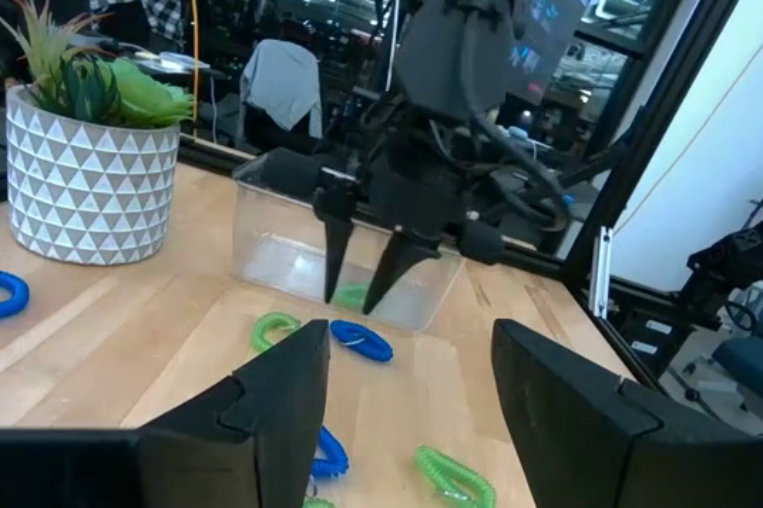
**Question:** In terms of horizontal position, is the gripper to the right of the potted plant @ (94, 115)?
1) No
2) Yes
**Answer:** 2

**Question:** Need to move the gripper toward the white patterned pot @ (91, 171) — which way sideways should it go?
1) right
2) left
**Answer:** 2

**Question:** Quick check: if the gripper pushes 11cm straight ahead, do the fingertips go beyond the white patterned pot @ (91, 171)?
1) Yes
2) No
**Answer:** 2

